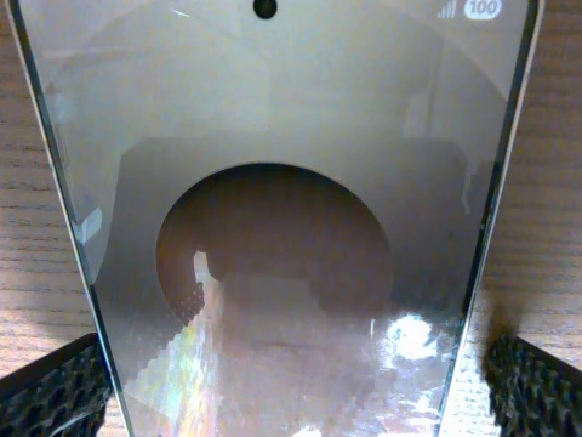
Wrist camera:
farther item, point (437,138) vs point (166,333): point (166,333)
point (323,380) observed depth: 8.8 cm
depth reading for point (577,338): 8.9 cm
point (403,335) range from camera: 8.1 cm
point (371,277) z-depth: 7.4 cm
